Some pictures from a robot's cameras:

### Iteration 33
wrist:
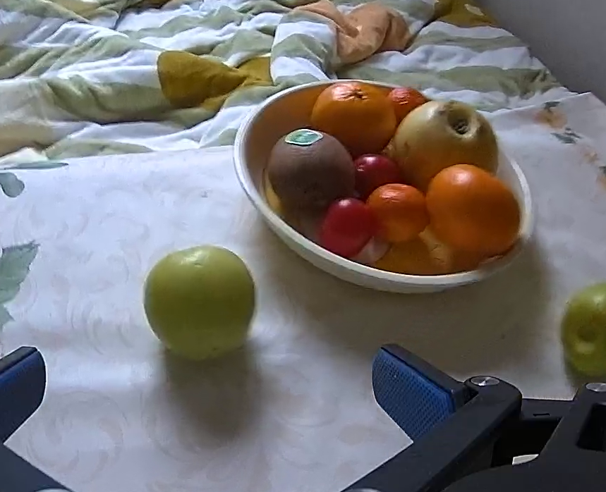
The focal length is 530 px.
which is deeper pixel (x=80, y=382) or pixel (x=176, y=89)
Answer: Pixel (x=176, y=89).
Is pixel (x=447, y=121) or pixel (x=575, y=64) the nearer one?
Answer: Pixel (x=447, y=121).
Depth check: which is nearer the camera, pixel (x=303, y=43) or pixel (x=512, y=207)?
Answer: Pixel (x=512, y=207).
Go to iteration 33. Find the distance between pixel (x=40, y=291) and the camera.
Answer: 26.5 centimetres.

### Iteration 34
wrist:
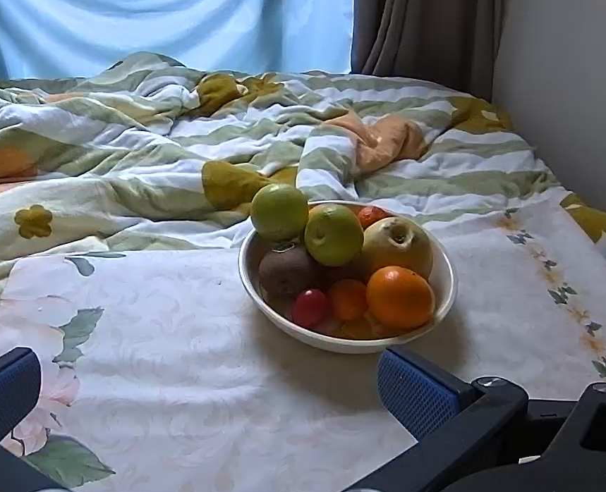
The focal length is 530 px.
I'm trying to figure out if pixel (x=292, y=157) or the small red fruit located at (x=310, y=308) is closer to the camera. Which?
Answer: The small red fruit located at (x=310, y=308).
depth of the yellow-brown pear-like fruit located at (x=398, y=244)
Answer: 45.2 centimetres.
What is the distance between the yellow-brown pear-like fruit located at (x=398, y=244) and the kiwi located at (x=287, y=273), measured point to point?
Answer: 9.9 centimetres.
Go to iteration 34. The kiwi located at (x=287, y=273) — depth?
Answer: 44.5 centimetres.
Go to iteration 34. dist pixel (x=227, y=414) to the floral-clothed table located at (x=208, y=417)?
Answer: 1.4 centimetres.
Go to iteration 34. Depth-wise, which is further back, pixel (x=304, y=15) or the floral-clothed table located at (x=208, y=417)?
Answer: Pixel (x=304, y=15).
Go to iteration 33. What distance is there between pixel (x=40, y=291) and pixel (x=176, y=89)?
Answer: 49.5 centimetres.
